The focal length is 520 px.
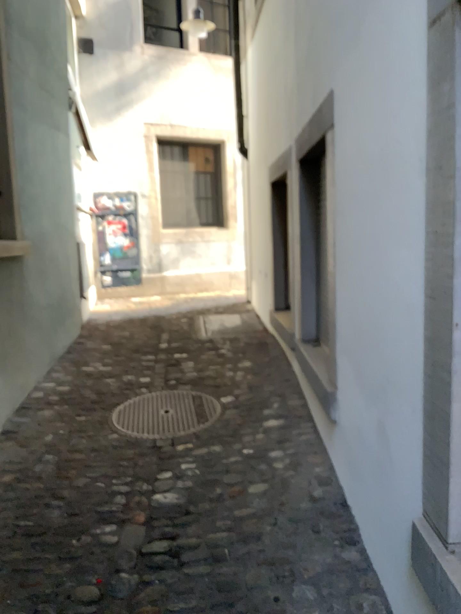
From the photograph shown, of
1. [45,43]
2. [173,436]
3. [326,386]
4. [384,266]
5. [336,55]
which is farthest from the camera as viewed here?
[45,43]

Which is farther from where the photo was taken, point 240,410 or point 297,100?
point 240,410

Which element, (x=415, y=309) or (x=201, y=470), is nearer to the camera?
(x=415, y=309)

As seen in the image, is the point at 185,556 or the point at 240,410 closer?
the point at 185,556

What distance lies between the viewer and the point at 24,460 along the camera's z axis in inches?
105

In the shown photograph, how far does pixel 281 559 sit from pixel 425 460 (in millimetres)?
861

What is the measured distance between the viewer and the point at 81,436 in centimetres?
293

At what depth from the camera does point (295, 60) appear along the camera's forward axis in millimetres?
3016

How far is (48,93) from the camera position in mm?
4387

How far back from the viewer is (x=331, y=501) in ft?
7.11

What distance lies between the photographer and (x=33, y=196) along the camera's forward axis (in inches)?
154

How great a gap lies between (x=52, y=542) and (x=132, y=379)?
6.18 feet

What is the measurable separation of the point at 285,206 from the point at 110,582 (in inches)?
116

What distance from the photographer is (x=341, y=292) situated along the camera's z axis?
212 centimetres

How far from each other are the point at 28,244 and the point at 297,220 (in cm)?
181

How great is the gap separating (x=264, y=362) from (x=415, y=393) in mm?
2801

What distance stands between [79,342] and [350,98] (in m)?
3.58

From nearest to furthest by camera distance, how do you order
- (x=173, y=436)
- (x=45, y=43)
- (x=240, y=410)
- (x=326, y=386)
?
1. (x=326, y=386)
2. (x=173, y=436)
3. (x=240, y=410)
4. (x=45, y=43)

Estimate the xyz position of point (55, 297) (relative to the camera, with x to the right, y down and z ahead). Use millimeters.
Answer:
(-1460, -65, 4273)

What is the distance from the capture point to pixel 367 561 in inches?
71.1

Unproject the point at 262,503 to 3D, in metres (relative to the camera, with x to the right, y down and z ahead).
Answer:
(0.13, 0.85, 2.20)

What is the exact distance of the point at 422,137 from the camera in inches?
46.6

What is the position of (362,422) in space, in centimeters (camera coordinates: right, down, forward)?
(47, 42, 186)
